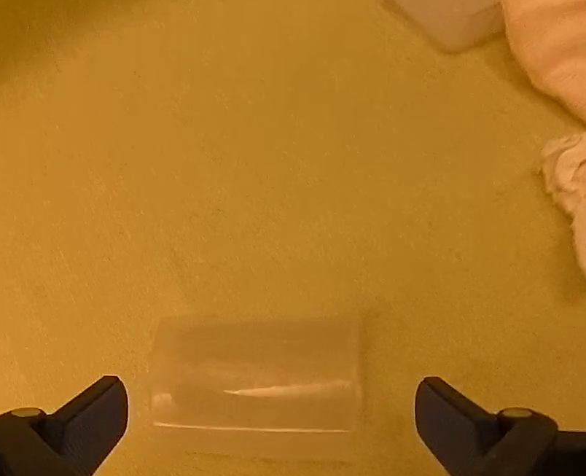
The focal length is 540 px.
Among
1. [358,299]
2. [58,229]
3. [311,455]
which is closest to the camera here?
[311,455]

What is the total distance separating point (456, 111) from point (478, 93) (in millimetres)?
17

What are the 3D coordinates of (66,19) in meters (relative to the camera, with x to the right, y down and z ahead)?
(-0.132, -0.130, 0.285)

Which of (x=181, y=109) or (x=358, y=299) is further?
(x=181, y=109)

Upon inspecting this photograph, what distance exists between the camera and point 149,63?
268 mm

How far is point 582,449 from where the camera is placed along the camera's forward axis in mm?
86

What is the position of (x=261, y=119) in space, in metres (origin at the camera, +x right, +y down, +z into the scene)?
(-0.014, -0.055, 0.249)

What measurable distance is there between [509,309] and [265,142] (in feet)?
0.418

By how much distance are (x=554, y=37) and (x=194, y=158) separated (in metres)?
0.176

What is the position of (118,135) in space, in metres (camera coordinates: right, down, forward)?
(-0.084, -0.050, 0.254)

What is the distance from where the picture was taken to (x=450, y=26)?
0.854 ft

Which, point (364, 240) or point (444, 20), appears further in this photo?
point (444, 20)

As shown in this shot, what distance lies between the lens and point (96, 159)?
0.251 meters

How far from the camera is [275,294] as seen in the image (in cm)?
21.7

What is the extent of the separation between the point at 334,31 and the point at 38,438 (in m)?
0.239

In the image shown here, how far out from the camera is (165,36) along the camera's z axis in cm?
27.4

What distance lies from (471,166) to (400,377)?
98mm

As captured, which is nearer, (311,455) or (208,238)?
(311,455)

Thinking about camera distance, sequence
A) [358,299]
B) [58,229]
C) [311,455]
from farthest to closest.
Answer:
[58,229] → [358,299] → [311,455]

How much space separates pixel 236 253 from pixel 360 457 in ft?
0.314

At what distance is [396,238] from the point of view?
0.222 m

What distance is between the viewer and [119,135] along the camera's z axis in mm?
254

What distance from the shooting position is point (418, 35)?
262 mm
